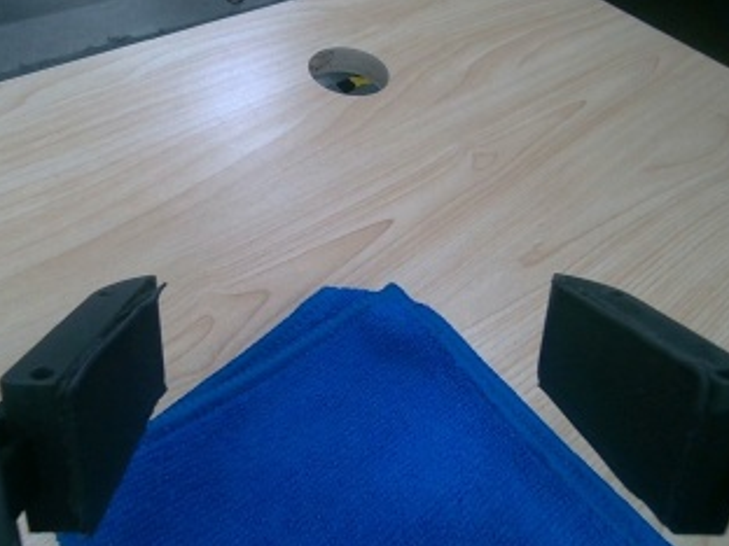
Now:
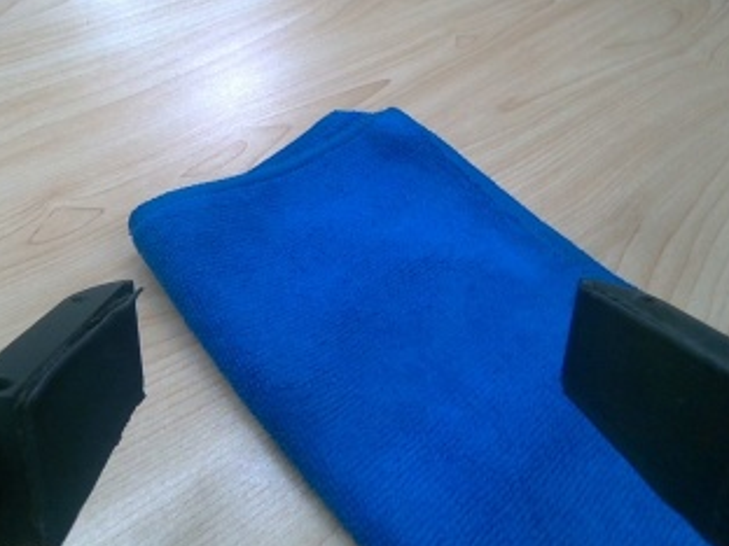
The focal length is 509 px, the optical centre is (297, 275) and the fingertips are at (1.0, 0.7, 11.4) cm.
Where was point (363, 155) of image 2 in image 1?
[354, 352]
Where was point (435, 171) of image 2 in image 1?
[442, 379]
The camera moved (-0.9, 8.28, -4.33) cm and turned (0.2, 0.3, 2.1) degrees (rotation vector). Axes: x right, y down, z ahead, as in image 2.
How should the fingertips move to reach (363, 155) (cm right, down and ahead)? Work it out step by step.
Same point in image 1: (354, 352)
Lens distortion: small
With the camera's turn undone = (354, 352) rotated by (-0.2, -0.3, -2.1) degrees = (354, 352)
Parallax in y = 352 - 155 = 197 px
Pixels from centre = 352 - 275 = 77 px
Depth = (focal length * move down - pixels from centre * move ahead) / parallax = (509 * 8.28 - 77 * (-4.33)) / 197 = (4214.52 - (-333.41)) / 197 = 4547.93 / 197 = 23.1 cm
Right of the camera = (x - centre x) * depth / focal length = (363 - 297) * 23.1 / 509 = 3.0 cm
Down from the camera = (y - centre y) * depth / focal length = (155 - 275) * 23.1 / 509 = -5.4 cm
From the fingertips = (right, down, depth) - fingertips = (3.0, -5.4, 23.1) - (1.0, 0.7, 11.4) = (2.0, -6.1, 11.7) cm
Between the fingers? no
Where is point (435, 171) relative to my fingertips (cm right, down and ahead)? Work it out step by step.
Same point in image 1: (442, 379)
Lens distortion: small
With the camera's turn undone = (442, 379) rotated by (-0.2, -0.3, -2.1) degrees = (443, 375)
Parallax in y = 375 - 171 = 204 px
Pixels from centre = 375 - 275 = 100 px
Depth = (focal length * move down - pixels from centre * move ahead) / parallax = (509 * 8.28 - 100 * (-4.33)) / 204 = (4214.52 - (-433)) / 204 = 4647.52 / 204 = 22.8 cm
Right of the camera = (x - centre x) * depth / focal length = (435 - 297) * 22.8 / 509 = 6.2 cm
Down from the camera = (y - centre y) * depth / focal length = (171 - 275) * 22.8 / 509 = -4.7 cm
From the fingertips = (right, down, depth) - fingertips = (6.2, -4.7, 22.8) - (1.0, 0.7, 11.4) = (5.2, -5.4, 11.4) cm
Between the fingers? no
